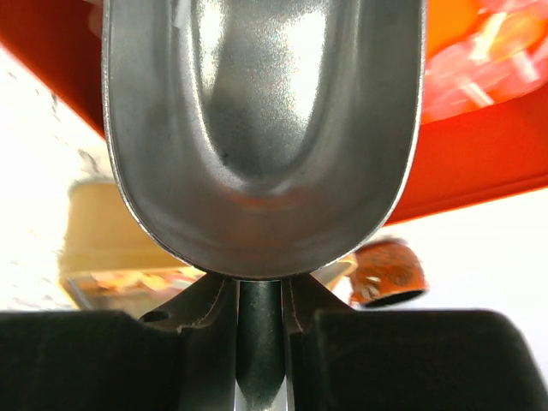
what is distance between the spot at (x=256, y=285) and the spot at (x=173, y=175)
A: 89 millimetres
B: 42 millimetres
B
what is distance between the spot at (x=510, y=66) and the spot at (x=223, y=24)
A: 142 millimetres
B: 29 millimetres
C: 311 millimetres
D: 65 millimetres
A
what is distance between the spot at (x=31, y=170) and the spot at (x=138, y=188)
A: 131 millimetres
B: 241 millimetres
A
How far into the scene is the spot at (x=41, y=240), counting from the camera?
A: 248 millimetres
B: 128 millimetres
A
